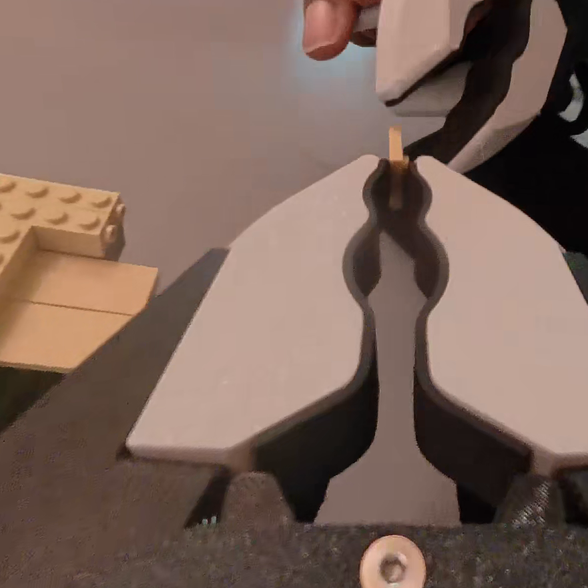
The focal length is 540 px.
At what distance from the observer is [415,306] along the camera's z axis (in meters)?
0.274

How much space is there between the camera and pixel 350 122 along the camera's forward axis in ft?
1.166

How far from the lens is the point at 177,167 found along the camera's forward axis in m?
0.309

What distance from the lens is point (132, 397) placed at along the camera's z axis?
7.7cm

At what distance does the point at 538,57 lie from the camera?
0.154 meters

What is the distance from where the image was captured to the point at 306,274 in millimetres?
91

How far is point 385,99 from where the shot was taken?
0.127 m

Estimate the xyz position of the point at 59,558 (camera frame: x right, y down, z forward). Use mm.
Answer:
(-21, 24, 64)

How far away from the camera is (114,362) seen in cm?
8.2

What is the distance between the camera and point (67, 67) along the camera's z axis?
13.66 inches
